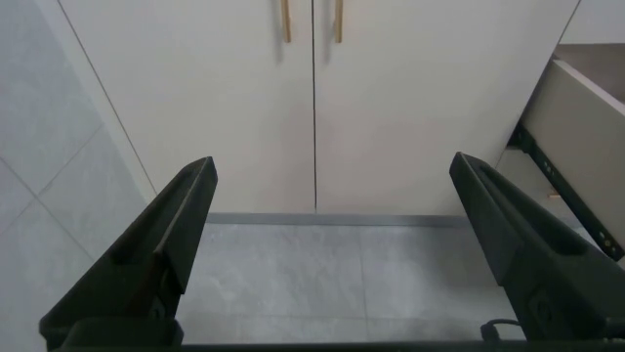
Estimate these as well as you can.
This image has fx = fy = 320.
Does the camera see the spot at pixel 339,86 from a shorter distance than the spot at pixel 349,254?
yes
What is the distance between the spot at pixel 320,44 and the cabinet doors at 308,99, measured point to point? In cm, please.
10.0
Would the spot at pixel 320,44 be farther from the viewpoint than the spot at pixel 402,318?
no
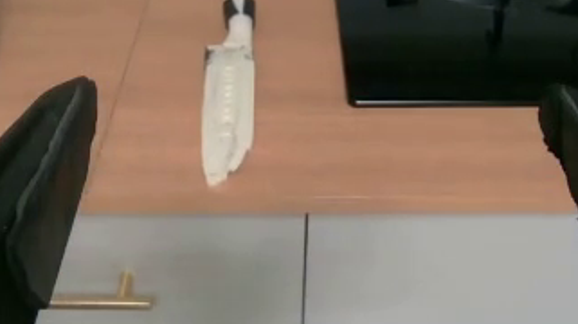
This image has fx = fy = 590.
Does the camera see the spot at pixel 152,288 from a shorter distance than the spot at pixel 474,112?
no
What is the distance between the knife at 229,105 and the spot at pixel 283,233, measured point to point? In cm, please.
10.3
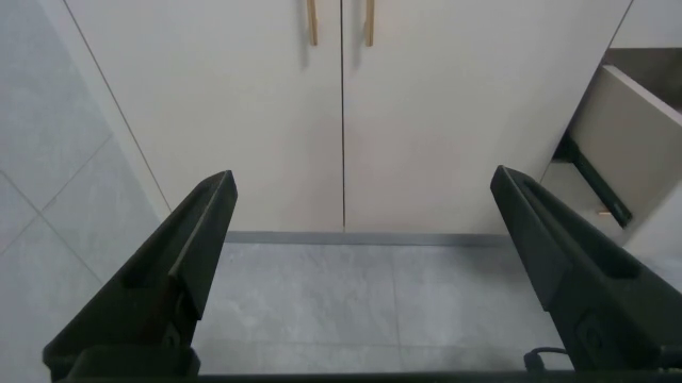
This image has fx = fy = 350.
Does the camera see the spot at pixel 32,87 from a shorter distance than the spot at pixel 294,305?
yes
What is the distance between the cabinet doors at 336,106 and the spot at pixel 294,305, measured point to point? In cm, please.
47.2
